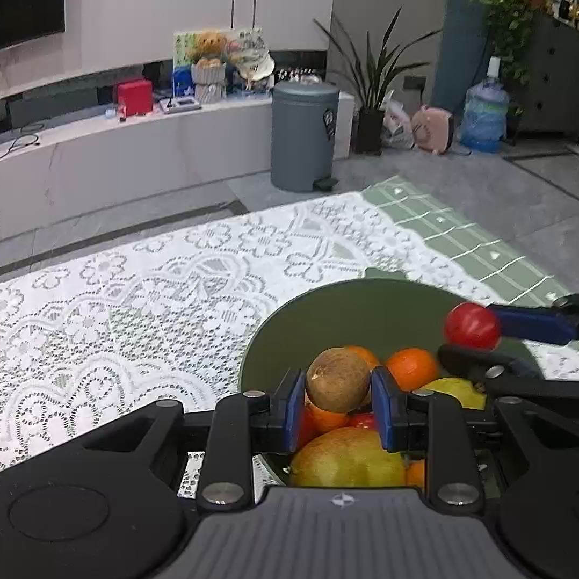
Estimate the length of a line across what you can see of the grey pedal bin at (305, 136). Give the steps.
Real span ≈ 24.7 cm
Opposite edges: (270, 131), (336, 134)
Apparent span = sqrt((336 - 270)^2 + (134 - 131)^2) = 66 px
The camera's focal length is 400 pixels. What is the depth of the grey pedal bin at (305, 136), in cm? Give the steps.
Distance = focal length * real span / apparent span = 400 * 24.7 / 66 = 149.7 cm
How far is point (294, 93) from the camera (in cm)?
129.5
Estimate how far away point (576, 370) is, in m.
0.348
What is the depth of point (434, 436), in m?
0.081
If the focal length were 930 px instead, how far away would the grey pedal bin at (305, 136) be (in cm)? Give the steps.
Distance = focal length * real span / apparent span = 930 * 24.7 / 66 = 348.0 cm
